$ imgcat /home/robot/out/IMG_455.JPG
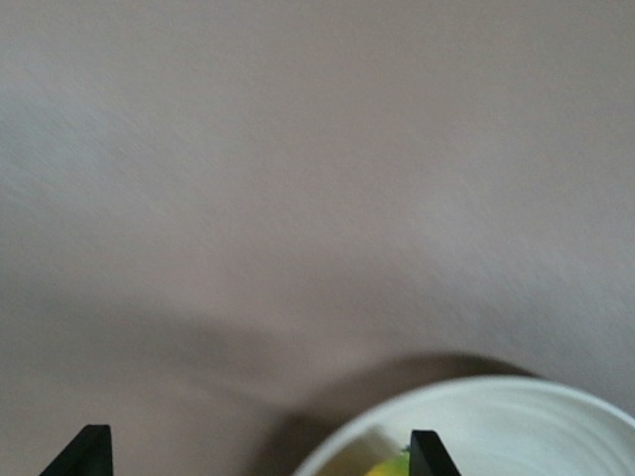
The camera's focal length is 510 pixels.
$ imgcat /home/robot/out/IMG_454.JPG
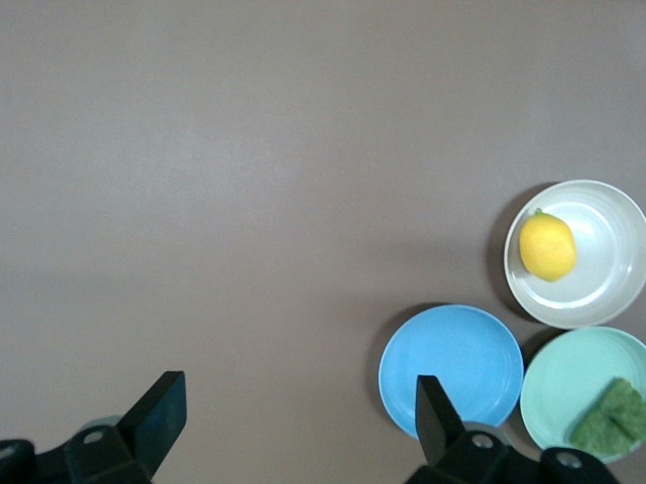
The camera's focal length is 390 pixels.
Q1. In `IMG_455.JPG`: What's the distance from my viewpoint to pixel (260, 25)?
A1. 21 centimetres

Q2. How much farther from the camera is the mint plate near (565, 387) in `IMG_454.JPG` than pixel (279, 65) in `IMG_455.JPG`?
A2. 34 centimetres

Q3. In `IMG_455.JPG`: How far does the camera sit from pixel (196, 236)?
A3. 21 centimetres

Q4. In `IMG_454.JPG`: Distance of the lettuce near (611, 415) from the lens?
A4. 54 centimetres

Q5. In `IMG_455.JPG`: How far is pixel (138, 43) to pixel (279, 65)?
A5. 6 centimetres

